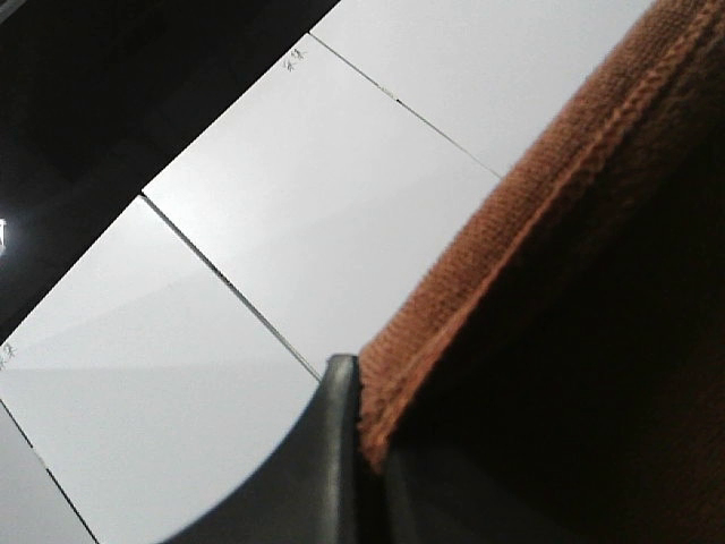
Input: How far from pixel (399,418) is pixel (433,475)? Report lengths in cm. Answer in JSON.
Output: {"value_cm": 1.5}
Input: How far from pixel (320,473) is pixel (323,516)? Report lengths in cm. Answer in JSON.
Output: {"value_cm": 1.1}
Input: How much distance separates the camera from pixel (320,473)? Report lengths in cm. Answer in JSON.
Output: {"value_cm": 7.4}
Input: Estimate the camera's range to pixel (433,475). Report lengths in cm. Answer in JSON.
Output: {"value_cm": 7.3}
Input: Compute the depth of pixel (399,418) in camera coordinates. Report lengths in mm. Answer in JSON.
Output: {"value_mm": 88}
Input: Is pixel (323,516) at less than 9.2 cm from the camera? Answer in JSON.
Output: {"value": true}
